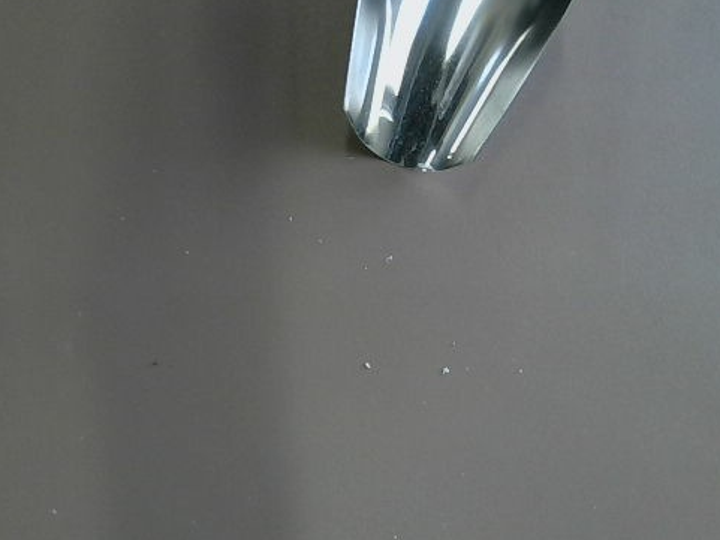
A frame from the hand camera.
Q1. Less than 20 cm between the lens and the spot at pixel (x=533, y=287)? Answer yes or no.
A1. no

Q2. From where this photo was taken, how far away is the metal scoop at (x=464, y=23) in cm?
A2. 32 cm

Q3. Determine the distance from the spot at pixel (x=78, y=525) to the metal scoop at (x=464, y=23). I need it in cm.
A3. 31 cm

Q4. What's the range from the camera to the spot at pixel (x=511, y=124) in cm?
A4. 35 cm

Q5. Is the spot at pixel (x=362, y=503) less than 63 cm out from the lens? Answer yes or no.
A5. yes

